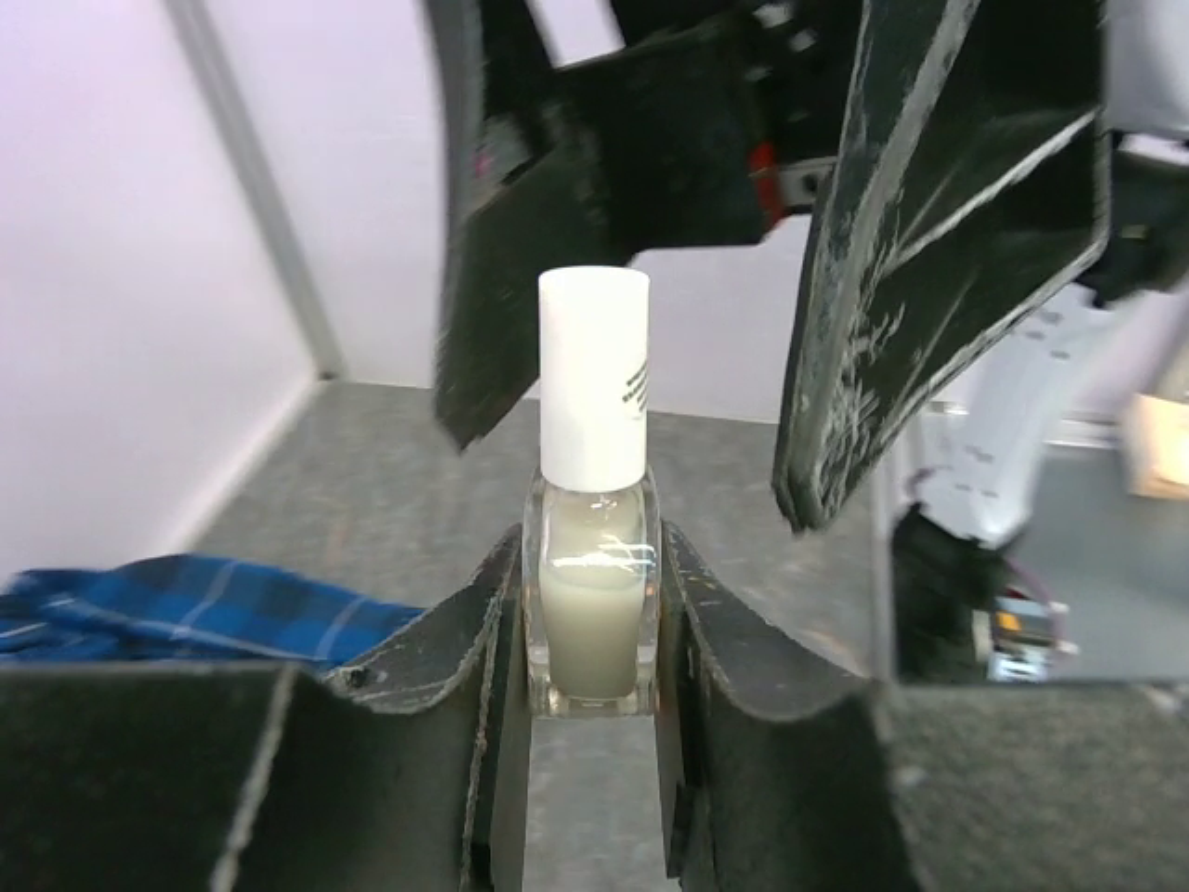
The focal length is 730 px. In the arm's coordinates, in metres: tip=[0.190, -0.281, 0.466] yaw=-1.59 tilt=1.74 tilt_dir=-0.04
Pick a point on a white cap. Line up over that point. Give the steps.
White cap: pixel (591, 305)
Spot straight below the gripper: below the picture
Error right in the picture ≈ 0.006 m
Error up in the picture ≈ -0.013 m (measured in the arm's xy plane; from this camera angle, the point appears above the landing spot)
Picture right, in the arm's axes = (cos(yaw), sin(yaw)) = (cos(-1.59), sin(-1.59)) = (-0.019, -1.000)
Picture up, in the arm's axes = (-sin(yaw), cos(yaw)) = (1.000, -0.019)
Move = error right * picture right + error up * picture up = 0.006 * (-0.019, -1.000) + (-0.013) * (1.000, -0.019) = (-0.013, -0.006) m
Goal = tip + move = (0.190, -0.281) + (-0.013, -0.006) = (0.177, -0.287) m
Distance to move = sqrt((-0.013)^2 + (-0.006)^2) = 0.014 m
Lined up before moving (within 0.02 m)? 0.014 < 0.02, so yes
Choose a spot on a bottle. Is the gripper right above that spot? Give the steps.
Bottle: pixel (591, 519)
Spot straight below the gripper: below the picture
Error right in the picture ≈ 0.003 m
Error up in the picture ≈ -0.026 m (measured in the arm's xy plane; from this camera angle, the point appears above the landing spot)
Picture right, in the arm's axes = (cos(yaw), sin(yaw)) = (cos(-1.59), sin(-1.59)) = (-0.019, -1.000)
Picture up, in the arm's axes = (-sin(yaw), cos(yaw)) = (1.000, -0.019)
Move = error right * picture right + error up * picture up = 0.003 * (-0.019, -1.000) + (-0.026) * (1.000, -0.019) = (-0.026, -0.003) m
Goal = tip + move = (0.190, -0.281) + (-0.026, -0.003) = (0.164, -0.284) m
Distance to move = sqrt((-0.026)^2 + (-0.003)^2) = 0.026 m
Lined up (within 0.02 m)? 0.026 >= 0.02, so no
